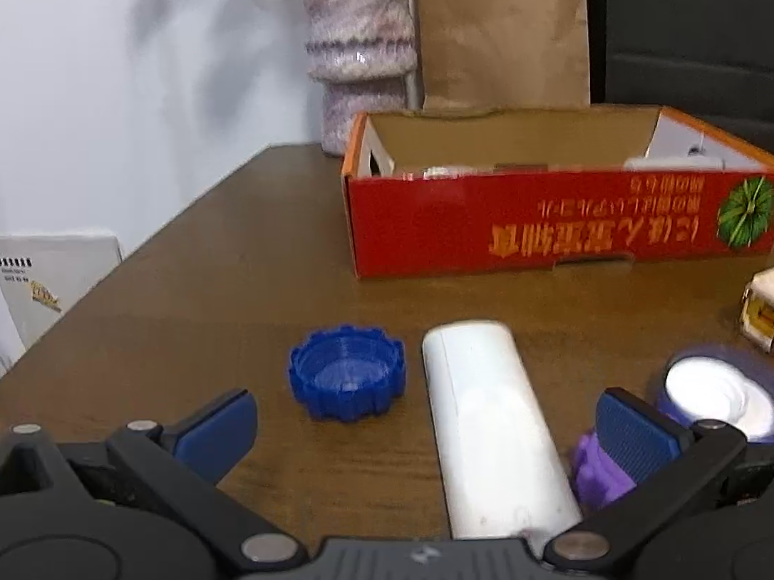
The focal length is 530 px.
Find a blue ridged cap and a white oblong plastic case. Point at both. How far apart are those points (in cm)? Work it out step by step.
Blue ridged cap: pixel (329, 370), depth ≈ 24.9 cm
White oblong plastic case: pixel (503, 476), depth ≈ 17.9 cm
Difference across the image ≈ 7.8 cm
Depth difference = 24.9 − 17.9 = 7.0 cm
Distance = √(difference across the image² + depth difference²) = √(7.8² + 7.0²) = 10.5 cm
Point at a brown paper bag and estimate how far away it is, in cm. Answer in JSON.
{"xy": [503, 26], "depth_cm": 57.9}
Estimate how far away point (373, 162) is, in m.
0.444
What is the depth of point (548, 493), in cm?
17.2
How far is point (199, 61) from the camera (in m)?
0.695
